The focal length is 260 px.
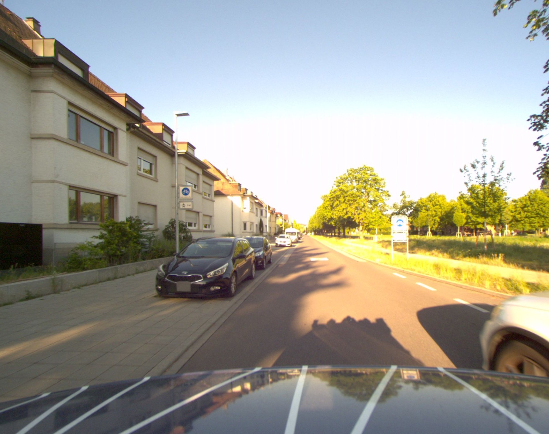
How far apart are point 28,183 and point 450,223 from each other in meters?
84.2

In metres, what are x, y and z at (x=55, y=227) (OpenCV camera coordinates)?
(-7.26, 0.40, 9.89)

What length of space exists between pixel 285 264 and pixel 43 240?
9.72 meters

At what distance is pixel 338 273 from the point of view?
10.1 meters

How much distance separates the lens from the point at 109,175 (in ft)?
40.8

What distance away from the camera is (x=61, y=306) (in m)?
6.24

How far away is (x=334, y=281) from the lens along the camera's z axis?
8.47m

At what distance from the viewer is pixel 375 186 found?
3935cm

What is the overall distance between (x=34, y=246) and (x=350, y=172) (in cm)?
3880

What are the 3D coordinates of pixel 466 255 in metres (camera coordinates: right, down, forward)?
(9.64, 1.92, 11.92)

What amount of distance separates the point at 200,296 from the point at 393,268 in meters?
7.67

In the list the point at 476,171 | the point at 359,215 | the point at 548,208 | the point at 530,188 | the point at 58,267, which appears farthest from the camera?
the point at 530,188

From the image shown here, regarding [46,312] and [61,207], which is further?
[61,207]

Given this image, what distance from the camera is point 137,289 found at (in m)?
7.90

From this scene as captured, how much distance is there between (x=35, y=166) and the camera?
9.93m

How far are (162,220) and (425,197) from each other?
2770 inches

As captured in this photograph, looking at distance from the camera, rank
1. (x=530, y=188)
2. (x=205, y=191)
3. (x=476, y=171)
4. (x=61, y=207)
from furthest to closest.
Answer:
(x=530, y=188) → (x=205, y=191) → (x=476, y=171) → (x=61, y=207)

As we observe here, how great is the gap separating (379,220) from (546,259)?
96.2 feet

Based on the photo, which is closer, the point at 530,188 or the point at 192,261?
the point at 192,261

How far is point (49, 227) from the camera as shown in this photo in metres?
9.74

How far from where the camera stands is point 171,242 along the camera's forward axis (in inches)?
579

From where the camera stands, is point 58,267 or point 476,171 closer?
point 58,267

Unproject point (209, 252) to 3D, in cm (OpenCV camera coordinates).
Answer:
(-169, 99, 739)
